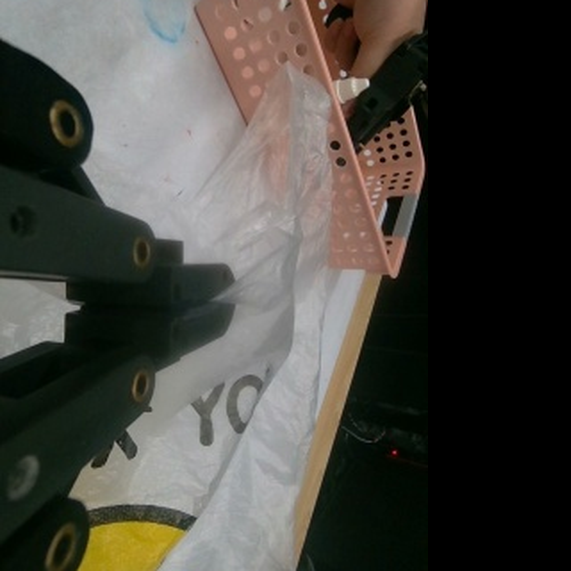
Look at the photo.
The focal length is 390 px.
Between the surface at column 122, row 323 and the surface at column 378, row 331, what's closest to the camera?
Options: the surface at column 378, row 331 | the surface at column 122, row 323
the surface at column 122, row 323
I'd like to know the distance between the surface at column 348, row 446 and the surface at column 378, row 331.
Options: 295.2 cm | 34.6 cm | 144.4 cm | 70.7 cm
70.7 cm
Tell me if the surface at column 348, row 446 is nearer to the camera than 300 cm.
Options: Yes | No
Yes
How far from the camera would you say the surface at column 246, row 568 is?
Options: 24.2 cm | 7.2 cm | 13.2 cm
24.2 cm
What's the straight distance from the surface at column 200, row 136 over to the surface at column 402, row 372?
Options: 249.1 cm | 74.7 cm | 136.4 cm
136.4 cm
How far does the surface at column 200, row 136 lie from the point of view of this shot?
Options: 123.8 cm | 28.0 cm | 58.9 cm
28.0 cm
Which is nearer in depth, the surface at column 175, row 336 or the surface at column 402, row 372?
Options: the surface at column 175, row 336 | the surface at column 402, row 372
the surface at column 175, row 336
